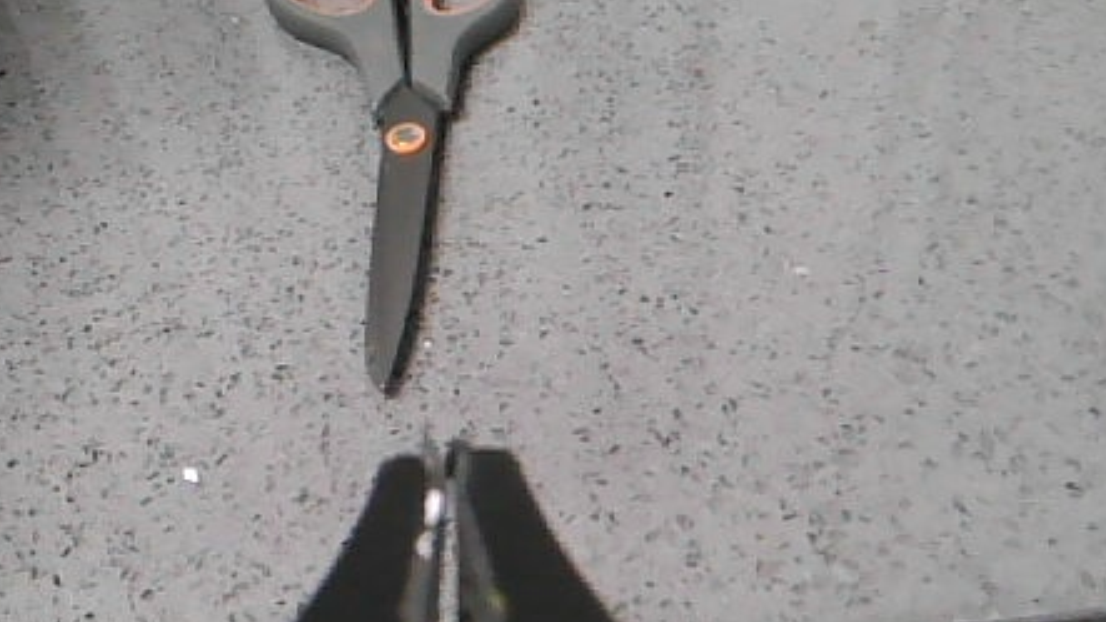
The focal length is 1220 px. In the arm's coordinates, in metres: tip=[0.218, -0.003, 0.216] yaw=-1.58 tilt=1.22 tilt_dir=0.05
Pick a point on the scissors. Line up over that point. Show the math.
Scissors: pixel (408, 41)
Spot straight below the gripper: below the picture
Gap right in the picture: about -0.025 m
Gap up in the picture: about 0.241 m
Picture right, in the arm's axes = (cos(yaw), sin(yaw)) = (cos(-1.58), sin(-1.58)) = (-0.009, -1.000)
Picture up, in the arm's axes = (-sin(yaw), cos(yaw)) = (1.000, -0.009)
Move = gap right * picture right + gap up * picture up = -0.025 * (-0.009, -1.000) + 0.241 * (1.000, -0.009) = (0.241, 0.023) m
New position = tip + move = (0.218, -0.003) + (0.241, 0.023) = (0.459, 0.020) m
Length of the move = sqrt(0.241^2 + 0.023^2) = 0.242 m
Lined up to begin with (within 0.02 m)? 0.242 >= 0.02, so no
